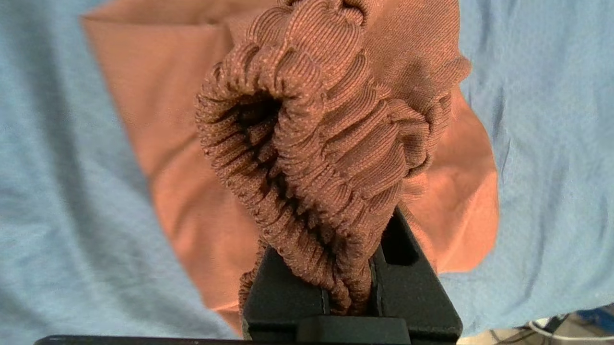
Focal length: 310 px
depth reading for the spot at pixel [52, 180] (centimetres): 19.7
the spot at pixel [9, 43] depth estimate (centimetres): 18.0
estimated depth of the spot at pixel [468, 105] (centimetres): 26.9
